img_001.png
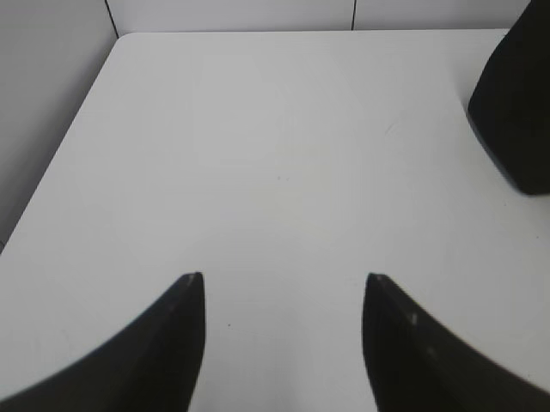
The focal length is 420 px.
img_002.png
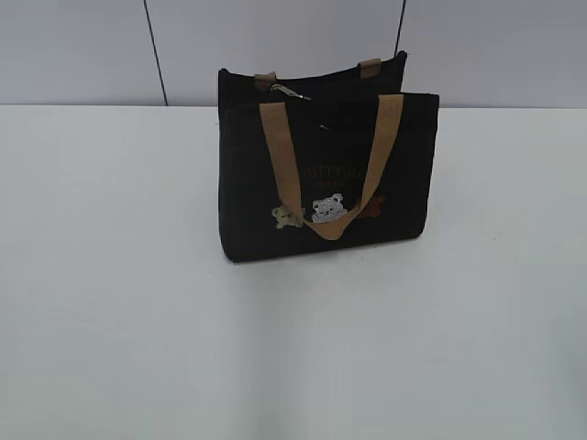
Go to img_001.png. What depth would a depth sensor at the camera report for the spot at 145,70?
Maybe 611 millimeters.
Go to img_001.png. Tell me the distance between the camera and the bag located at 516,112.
429 millimeters from the camera.
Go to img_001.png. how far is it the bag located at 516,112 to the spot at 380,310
roughly 407 millimeters
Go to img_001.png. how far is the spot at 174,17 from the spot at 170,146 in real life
Looks like 290 millimeters.
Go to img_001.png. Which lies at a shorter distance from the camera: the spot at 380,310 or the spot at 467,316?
The spot at 380,310 is in front.
